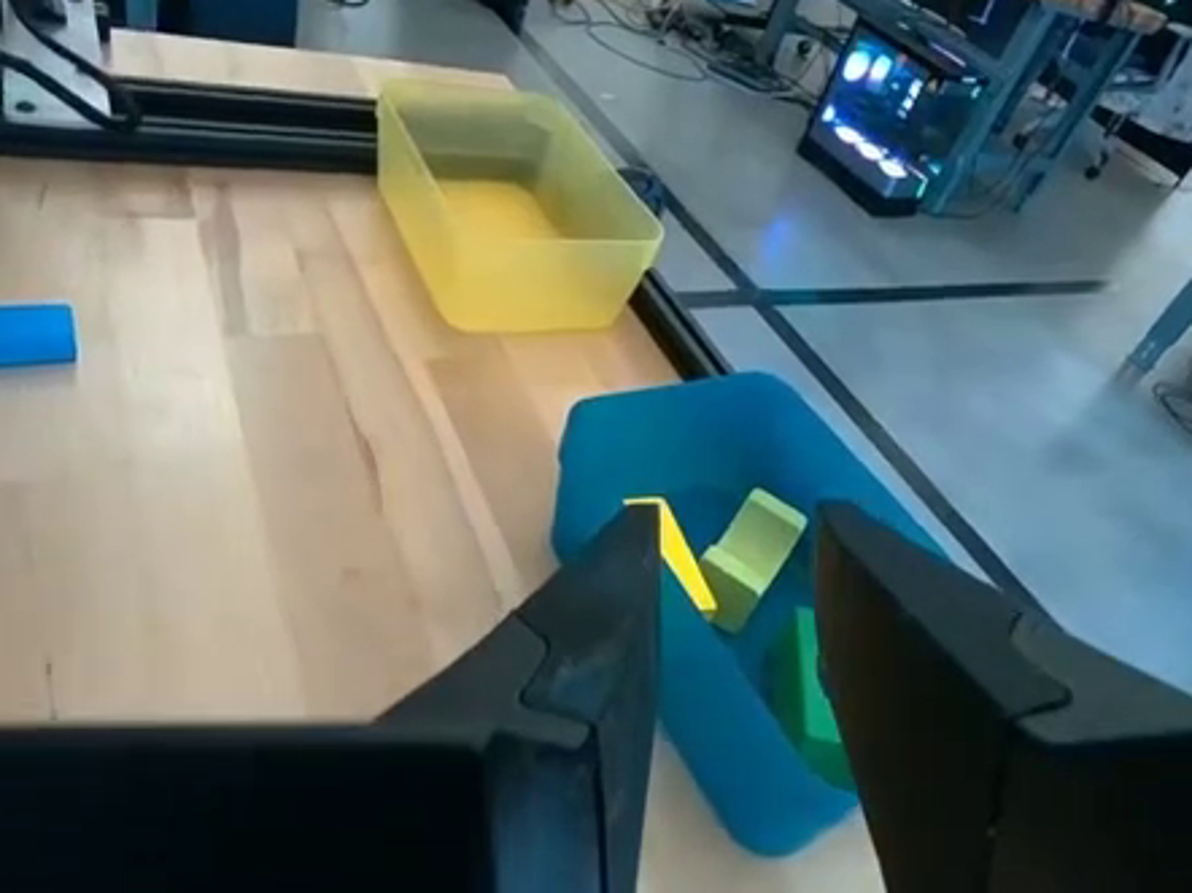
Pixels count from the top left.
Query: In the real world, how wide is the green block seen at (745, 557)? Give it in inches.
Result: 1.1in
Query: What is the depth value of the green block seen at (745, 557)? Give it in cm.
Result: 38.0cm or so.
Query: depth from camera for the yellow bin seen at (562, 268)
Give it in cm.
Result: It's about 47.6cm away.
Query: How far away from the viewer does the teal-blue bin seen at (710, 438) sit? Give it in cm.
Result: The depth is 42.4cm.
